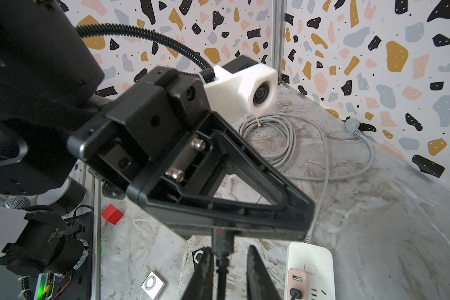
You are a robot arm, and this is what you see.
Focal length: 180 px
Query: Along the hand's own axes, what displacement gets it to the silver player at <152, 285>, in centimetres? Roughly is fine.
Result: In the end effector's own frame, reaching the silver player at <152, 285> takes a move of 15 centimetres left, 27 centimetres down and 14 centimetres forward.
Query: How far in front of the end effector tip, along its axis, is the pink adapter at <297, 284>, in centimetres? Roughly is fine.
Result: Something like 9 centimetres.
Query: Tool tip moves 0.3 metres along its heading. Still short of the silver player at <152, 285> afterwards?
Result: nope
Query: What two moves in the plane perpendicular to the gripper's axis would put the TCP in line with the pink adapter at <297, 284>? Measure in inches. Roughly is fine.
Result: Aligning the claw with the pink adapter at <297, 284> in the end effector's frame takes 4 inches right and 7 inches down.
